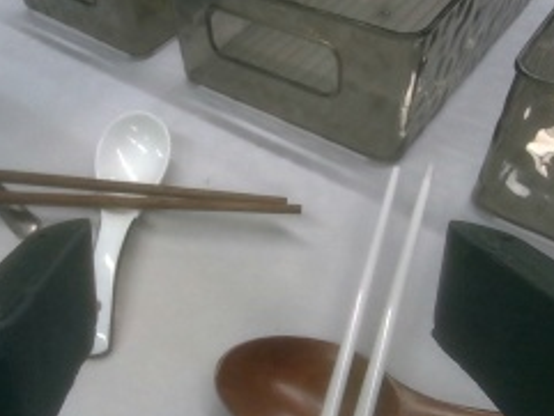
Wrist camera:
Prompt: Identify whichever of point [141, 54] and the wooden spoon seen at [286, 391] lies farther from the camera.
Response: Point [141, 54]

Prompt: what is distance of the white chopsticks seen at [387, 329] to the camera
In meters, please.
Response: 0.207 m

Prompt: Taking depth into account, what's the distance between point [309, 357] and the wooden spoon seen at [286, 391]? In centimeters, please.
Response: 1.6 cm

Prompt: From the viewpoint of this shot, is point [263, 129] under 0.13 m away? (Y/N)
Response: N

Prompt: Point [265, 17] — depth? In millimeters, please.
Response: 244 mm

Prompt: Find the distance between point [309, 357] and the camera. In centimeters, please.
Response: 18.9 cm

